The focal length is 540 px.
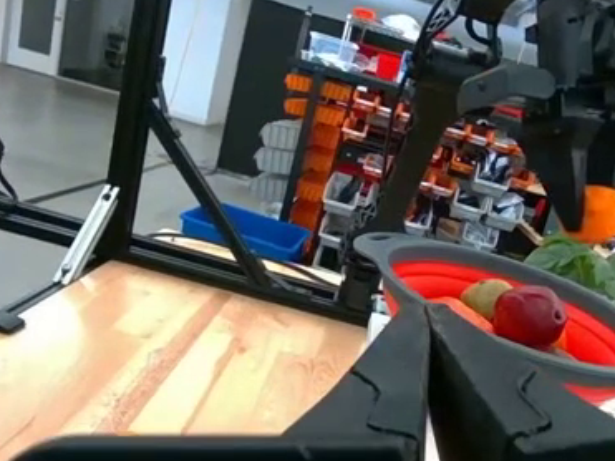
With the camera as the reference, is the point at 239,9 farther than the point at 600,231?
Yes

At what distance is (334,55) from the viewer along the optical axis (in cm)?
307.7

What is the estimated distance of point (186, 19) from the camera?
17.767ft

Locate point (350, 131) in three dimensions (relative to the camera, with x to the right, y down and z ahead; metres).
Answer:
(0.236, -0.526, 2.851)

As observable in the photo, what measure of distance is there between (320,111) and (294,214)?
599 millimetres

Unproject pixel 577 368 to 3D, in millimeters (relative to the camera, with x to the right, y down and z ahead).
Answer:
(141, 73, 264)

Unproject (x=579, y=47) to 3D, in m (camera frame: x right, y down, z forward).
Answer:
(0.176, -0.119, 0.327)

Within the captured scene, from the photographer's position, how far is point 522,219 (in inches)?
100.63

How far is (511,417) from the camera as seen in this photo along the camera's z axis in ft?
0.190

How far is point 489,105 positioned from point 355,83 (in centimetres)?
266.2

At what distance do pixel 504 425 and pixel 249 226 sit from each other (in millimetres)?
2740

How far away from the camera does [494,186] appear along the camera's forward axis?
2.344 metres

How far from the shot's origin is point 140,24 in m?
0.716

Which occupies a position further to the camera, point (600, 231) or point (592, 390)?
point (600, 231)

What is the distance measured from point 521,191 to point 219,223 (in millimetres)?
2128

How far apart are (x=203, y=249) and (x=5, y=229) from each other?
11.07 inches

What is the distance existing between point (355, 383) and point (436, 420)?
0.024m

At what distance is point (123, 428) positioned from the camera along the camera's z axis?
472mm

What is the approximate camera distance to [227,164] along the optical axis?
15.976 ft

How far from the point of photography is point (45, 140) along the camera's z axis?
14.349 feet

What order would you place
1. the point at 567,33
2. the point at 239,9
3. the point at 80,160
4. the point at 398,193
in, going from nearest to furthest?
the point at 567,33 → the point at 398,193 → the point at 80,160 → the point at 239,9

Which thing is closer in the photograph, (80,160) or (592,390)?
(592,390)

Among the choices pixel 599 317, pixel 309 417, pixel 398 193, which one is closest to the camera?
pixel 309 417
